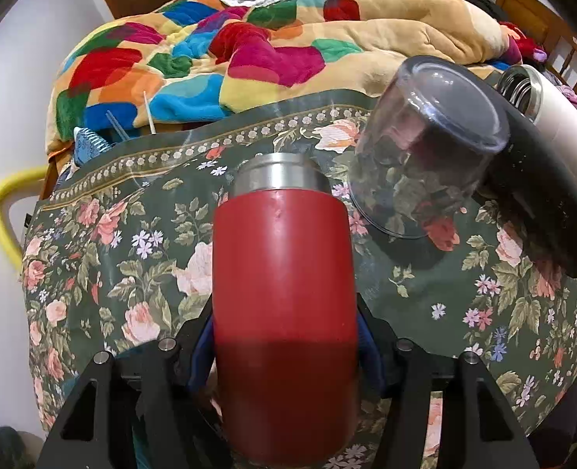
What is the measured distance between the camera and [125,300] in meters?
0.140

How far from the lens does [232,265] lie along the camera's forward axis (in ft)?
0.275

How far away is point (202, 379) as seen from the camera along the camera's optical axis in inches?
2.72

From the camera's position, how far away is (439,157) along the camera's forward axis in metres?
0.073

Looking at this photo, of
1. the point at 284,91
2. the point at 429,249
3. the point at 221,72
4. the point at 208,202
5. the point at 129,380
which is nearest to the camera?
the point at 129,380

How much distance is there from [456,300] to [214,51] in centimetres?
54.2

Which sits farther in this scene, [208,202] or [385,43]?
[385,43]

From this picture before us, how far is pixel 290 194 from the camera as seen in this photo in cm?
8.6

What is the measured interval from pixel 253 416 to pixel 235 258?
5.8 centimetres

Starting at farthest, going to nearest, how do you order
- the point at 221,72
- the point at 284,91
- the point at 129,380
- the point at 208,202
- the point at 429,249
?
the point at 221,72 > the point at 284,91 > the point at 208,202 > the point at 429,249 > the point at 129,380

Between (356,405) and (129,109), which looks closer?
(356,405)

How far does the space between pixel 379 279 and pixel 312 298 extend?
66 mm

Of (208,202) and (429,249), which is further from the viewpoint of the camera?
(208,202)

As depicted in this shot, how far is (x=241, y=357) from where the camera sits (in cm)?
7.3

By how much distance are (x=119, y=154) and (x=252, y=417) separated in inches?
14.18

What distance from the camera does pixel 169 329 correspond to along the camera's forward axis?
0.432 feet

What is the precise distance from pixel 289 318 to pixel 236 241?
33mm

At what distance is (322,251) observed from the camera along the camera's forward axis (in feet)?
0.275

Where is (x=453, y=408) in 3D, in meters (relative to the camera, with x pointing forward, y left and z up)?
(0.049, -0.055, -0.058)

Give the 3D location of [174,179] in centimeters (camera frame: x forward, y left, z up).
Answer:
(16.5, 8.6, 4.2)

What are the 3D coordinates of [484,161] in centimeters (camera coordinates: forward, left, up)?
(6.6, -7.5, 2.8)

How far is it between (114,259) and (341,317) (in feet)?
0.560

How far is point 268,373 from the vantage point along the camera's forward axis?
0.069 meters
